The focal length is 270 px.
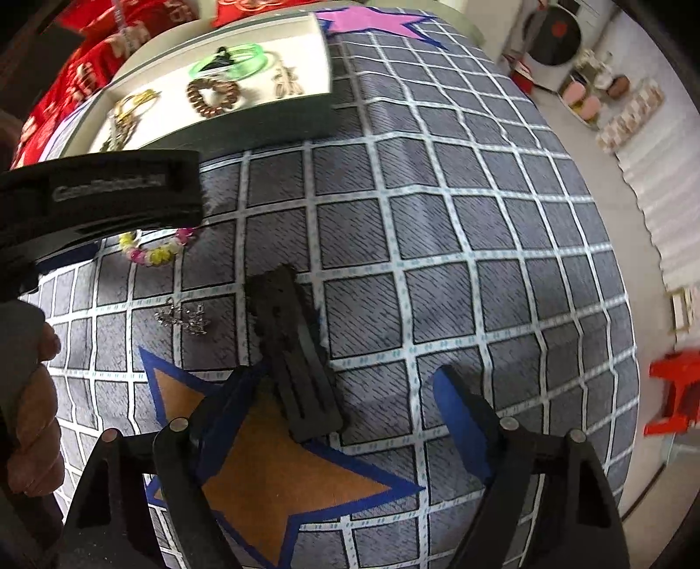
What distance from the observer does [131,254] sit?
0.13 meters

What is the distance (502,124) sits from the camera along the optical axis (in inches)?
6.25

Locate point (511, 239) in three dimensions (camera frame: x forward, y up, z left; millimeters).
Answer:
(133, 35, -99)

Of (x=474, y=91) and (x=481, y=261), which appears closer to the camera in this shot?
(x=481, y=261)

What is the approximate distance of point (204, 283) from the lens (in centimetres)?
12.7

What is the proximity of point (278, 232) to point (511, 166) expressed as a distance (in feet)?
0.54

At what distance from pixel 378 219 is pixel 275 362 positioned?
87 mm

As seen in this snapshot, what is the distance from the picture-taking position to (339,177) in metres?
0.14

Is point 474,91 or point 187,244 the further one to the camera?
point 474,91

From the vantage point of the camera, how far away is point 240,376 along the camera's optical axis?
101 mm

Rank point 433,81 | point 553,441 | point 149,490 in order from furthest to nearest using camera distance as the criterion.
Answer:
point 433,81, point 149,490, point 553,441

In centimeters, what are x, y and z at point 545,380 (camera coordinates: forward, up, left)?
(11.4, -4.5, -11.3)

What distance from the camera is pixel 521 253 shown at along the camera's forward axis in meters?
0.13

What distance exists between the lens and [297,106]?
136 mm

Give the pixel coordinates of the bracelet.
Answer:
[153, 252]

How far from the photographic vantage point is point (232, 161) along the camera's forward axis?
0.14 m

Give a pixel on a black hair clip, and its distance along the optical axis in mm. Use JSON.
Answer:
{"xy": [293, 345], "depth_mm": 118}

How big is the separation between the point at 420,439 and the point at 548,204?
0.574 feet

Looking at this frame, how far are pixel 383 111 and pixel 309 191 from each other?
87mm
